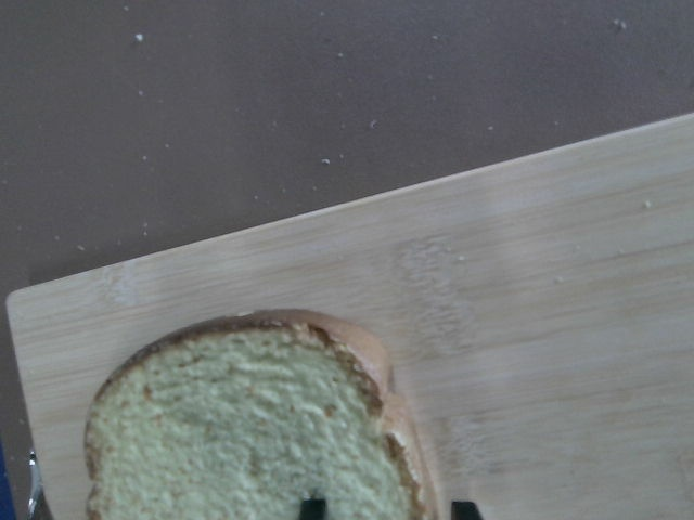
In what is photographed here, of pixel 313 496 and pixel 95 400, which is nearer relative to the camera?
pixel 313 496

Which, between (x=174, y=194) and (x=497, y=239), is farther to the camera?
(x=174, y=194)

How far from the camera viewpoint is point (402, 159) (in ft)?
0.581

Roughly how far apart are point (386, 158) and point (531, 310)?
0.234ft

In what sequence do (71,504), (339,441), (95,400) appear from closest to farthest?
(339,441), (95,400), (71,504)

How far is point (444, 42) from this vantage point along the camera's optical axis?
0.174 meters

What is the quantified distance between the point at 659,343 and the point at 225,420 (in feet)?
0.433

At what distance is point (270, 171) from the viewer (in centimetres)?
18.8

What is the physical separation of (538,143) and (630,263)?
0.160 feet

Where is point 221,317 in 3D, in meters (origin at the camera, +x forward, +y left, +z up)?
(0.175, 0.044, -0.021)

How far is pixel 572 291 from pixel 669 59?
0.268ft

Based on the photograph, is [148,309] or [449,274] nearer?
[449,274]

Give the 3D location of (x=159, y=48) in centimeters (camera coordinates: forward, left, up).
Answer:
(19.7, 7.4, 8.3)

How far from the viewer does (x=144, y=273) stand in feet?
0.599

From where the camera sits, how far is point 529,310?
6.06 inches

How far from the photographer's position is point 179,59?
0.196 m

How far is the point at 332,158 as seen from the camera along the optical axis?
0.600 ft

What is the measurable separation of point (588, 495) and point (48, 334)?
0.645 ft

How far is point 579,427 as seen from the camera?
0.151 metres

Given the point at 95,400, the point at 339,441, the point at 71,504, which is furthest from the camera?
the point at 71,504

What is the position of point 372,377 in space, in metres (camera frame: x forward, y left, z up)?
(0.147, -0.007, -0.035)

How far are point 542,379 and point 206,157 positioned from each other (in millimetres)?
143

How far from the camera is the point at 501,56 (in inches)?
6.69
